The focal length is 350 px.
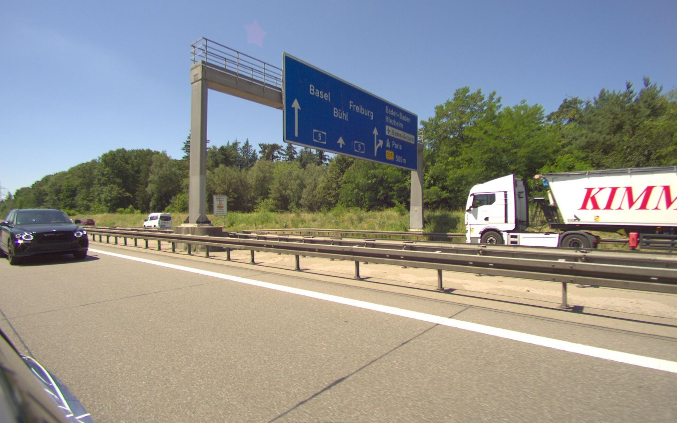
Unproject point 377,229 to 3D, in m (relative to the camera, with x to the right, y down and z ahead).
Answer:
(4.01, 1.71, 32.05)

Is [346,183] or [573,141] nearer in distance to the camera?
[573,141]

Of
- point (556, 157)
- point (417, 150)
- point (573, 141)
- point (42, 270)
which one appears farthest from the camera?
point (573, 141)

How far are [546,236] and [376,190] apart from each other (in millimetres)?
25361

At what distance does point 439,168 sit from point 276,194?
45.2m

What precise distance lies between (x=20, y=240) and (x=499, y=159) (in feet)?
116

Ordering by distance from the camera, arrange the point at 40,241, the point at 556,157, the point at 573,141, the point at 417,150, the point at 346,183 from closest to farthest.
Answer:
the point at 40,241
the point at 417,150
the point at 556,157
the point at 573,141
the point at 346,183

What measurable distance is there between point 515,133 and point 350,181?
22201mm

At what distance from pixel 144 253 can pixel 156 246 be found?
353cm

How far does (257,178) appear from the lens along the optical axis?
7844 cm

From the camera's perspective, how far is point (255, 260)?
1133 centimetres

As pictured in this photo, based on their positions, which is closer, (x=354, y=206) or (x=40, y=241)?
(x=40, y=241)

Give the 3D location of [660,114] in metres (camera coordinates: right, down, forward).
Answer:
(29.82, -8.53, 32.03)

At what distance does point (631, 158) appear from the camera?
29.3 metres

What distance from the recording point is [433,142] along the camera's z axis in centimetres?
3961

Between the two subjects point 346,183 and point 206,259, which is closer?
point 206,259

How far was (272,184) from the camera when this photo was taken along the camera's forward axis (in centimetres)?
7562

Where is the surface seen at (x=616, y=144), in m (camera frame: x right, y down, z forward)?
(28.47, -6.44, 35.35)

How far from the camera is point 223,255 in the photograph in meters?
12.9

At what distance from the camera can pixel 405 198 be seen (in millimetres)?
39107

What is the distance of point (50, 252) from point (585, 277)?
17.9 meters

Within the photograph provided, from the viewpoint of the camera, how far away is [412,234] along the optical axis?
28040 mm

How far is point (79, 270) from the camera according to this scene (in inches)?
378
